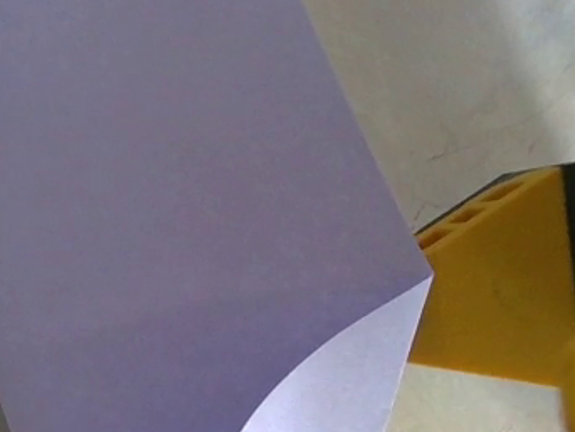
distance from camera to point column 44, row 308?
Answer: Roughly 0.122 metres from the viewpoint.
point column 511, row 135 further from lens than point column 81, row 24
Return a boolean.
Answer: true
Looking at this photo, is point column 545, row 355 or point column 392, row 136 farther from where the picture was taken?
Answer: Point column 392, row 136 is the more distant one.
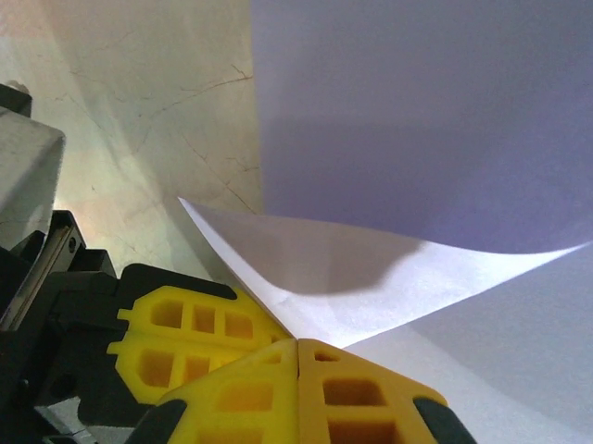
distance from camera to point column 367, row 269?
Answer: Roughly 0.100 metres from the viewpoint.
point column 168, row 363 further from lens than point column 283, row 303
Return a boolean.
Answer: false
Looking at this photo, is point column 454, row 324 or point column 246, row 228 farther from where the picture was taken?
Answer: Point column 246, row 228 is the more distant one.
